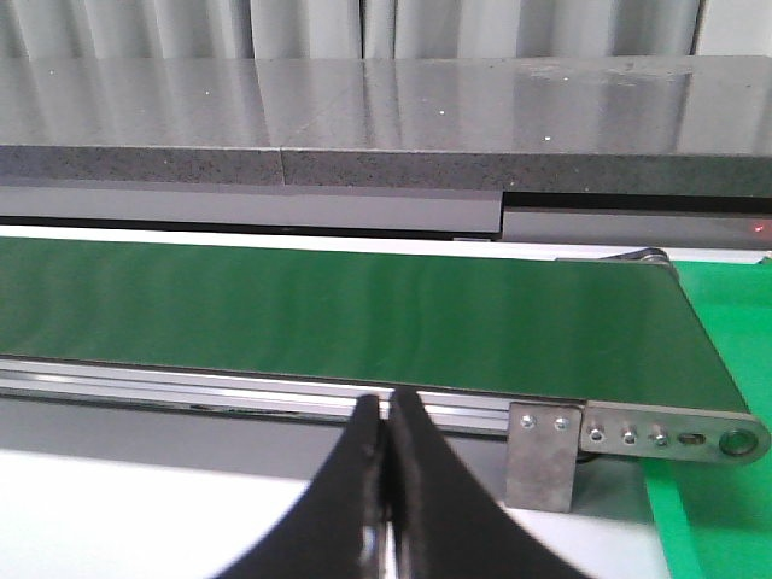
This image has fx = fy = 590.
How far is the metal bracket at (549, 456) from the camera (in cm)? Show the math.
Real span ≈ 3.3 cm
Opposite edges: (508, 453), (576, 459)
Apparent span = √((576 − 508)² + (459 − 453)²) = 68 px
Depth = focal length × real span / apparent span = 590 × 3.3 / 68 = 28.6 cm
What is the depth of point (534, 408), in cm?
29.0
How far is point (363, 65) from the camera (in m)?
1.03
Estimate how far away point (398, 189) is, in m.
0.61
